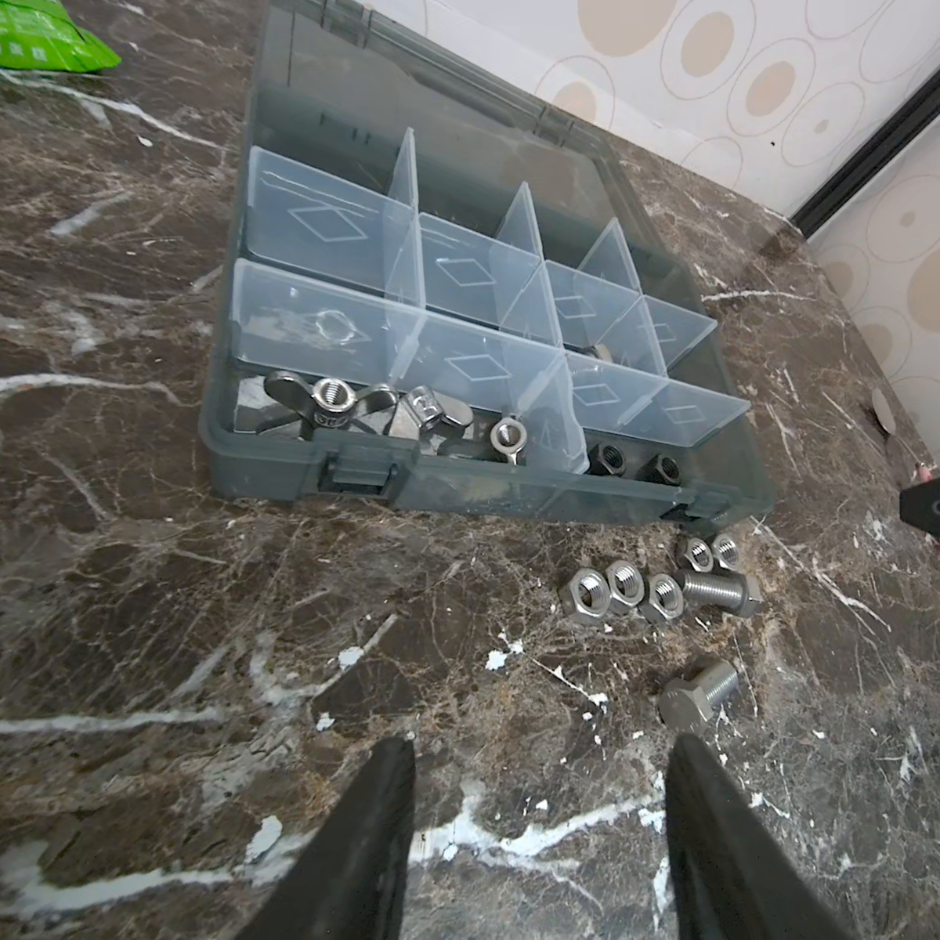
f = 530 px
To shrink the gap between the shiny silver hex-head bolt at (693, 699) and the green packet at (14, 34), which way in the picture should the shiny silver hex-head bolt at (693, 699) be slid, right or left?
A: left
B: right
A
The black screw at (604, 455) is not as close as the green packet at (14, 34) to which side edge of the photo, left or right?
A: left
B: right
A
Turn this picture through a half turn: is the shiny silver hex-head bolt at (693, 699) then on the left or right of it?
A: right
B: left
B
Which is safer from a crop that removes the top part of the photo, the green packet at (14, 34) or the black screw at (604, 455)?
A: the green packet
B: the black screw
B
